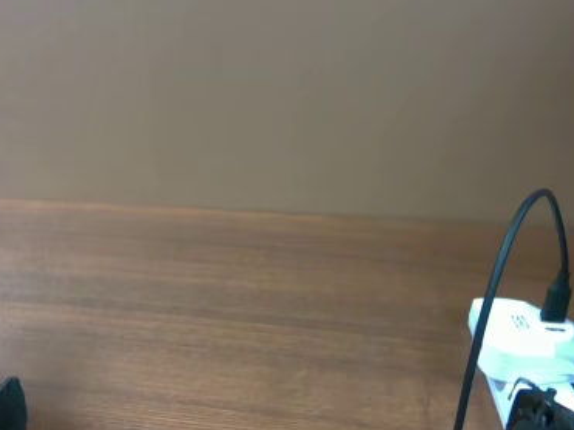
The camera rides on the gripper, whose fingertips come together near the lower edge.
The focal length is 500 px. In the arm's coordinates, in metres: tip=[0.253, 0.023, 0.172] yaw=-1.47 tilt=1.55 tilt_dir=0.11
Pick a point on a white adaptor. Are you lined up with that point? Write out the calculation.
White adaptor: pixel (536, 351)
Where the gripper would land if lowered straight down: below the image
Offset right in the image ≈ 0.169 m
Offset up in the image ≈ 0.184 m
Image right, in the arm's axes = (cos(yaw), sin(yaw)) = (cos(-1.47), sin(-1.47)) = (0.101, -0.995)
Image up, in the arm's axes = (-sin(yaw), cos(yaw)) = (0.995, 0.101)
Move = offset right × image right + offset up × image up = 0.169 × (0.101, -0.995) + 0.184 × (0.995, 0.101) = (0.200, -0.150) m
New position = tip + move = (0.253, 0.023) + (0.200, -0.150) = (0.453, -0.127) m
Distance to move = √(0.200² + (-0.150)²) = 0.250 m
Lined up (within 0.02 m)? 0.250 ≥ 0.02, so no
